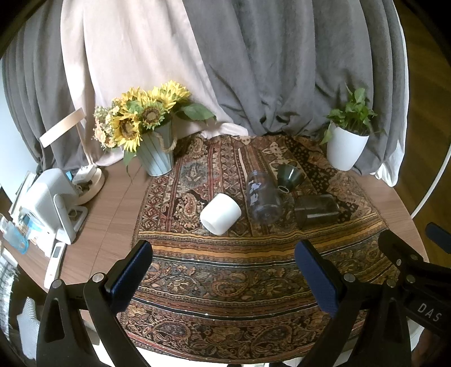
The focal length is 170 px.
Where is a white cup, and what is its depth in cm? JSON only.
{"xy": [220, 214], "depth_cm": 34.6}
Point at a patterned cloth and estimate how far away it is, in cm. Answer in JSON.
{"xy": [225, 271], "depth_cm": 30.2}
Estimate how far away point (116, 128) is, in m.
0.307
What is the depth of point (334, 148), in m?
0.437
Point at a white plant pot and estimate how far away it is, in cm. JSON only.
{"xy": [345, 150], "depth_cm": 40.0}
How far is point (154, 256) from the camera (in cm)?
33.6
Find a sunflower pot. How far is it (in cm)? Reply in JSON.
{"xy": [156, 152], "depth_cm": 46.1}
